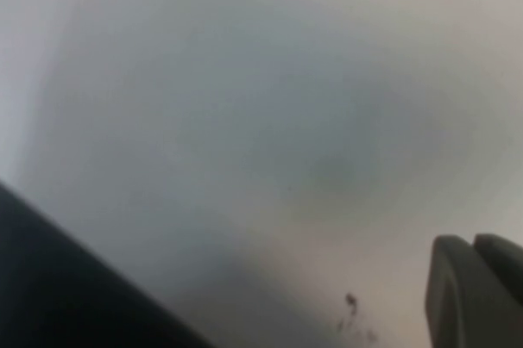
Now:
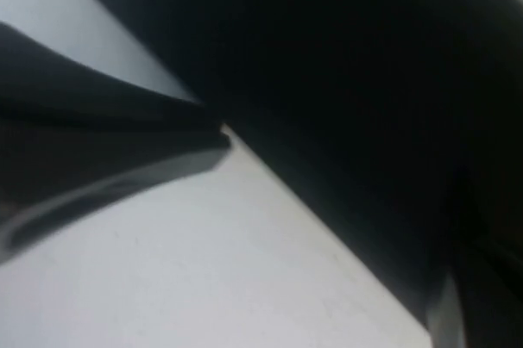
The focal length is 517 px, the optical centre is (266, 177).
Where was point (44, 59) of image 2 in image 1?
moved
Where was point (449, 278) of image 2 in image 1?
on the gripper
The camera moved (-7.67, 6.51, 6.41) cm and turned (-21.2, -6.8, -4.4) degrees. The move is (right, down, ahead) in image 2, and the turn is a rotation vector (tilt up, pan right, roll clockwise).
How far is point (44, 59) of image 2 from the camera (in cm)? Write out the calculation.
In image 1: it moved, so can't triangulate
Depth ≈ 12.5 cm
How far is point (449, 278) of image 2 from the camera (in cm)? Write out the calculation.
In image 1: it moves with the camera, so can't triangulate
Depth ≈ 10.6 cm
